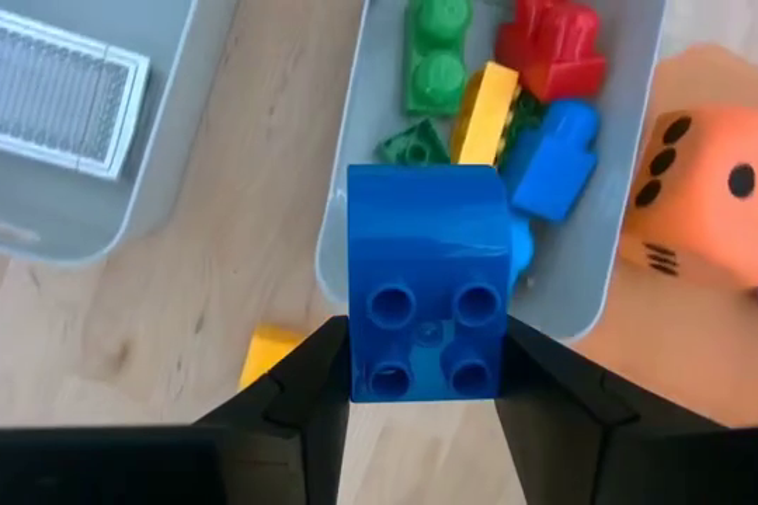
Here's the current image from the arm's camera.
- wondering how long the blue brick @ (x=430, y=230) is
- around 0.049 m
- Looking at the blue brick @ (x=430, y=230), how wide is it?
- around 0.032 m
- Tell me which of the blue brick @ (x=430, y=230) and the green brick @ (x=426, y=32) is more distant from the lens.
- the green brick
